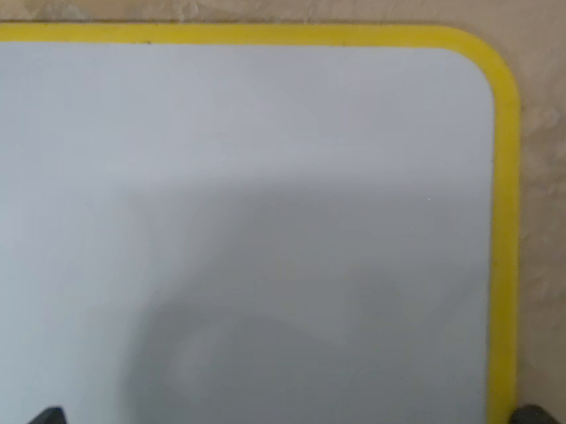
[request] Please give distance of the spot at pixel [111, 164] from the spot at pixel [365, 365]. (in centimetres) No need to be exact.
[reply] Around 9 centimetres
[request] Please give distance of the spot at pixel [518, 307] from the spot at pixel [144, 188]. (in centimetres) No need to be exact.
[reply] Around 10 centimetres
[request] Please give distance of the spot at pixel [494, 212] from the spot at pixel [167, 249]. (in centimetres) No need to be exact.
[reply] Around 9 centimetres
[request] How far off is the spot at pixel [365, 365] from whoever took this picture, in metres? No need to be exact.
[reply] Around 0.11 metres
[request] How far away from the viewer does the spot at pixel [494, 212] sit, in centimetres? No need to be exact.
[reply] Around 11 centimetres
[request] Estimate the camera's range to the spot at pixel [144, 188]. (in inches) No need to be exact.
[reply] Around 5 inches
